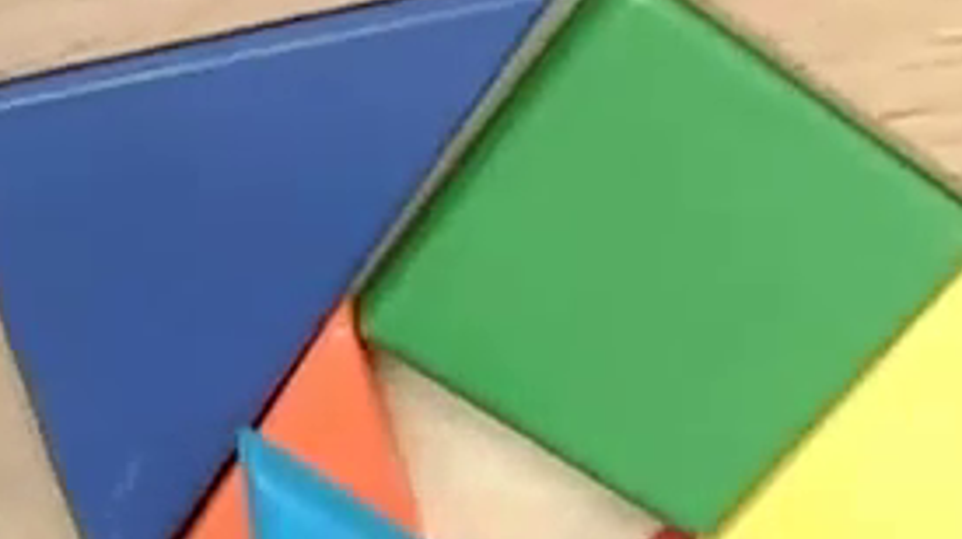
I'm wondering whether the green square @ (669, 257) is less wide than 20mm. No.
